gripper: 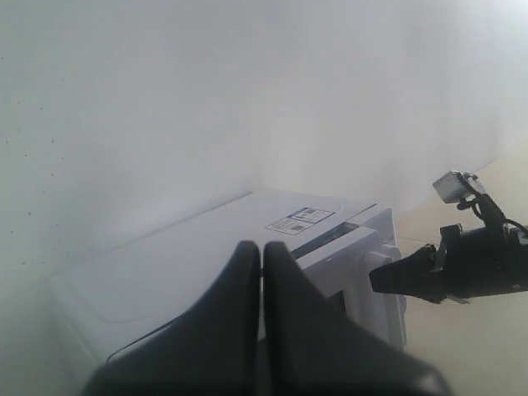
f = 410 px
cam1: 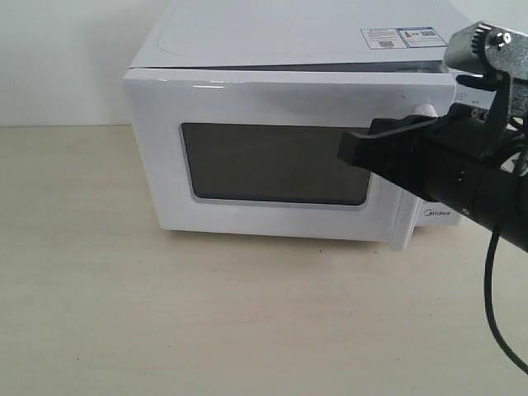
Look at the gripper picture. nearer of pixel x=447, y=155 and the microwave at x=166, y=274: microwave at x=166, y=274
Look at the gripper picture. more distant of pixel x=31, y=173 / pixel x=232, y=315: pixel x=31, y=173
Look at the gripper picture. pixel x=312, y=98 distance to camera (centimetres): 89.0
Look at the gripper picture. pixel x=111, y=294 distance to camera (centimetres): 50.8
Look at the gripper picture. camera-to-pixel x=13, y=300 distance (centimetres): 59.3
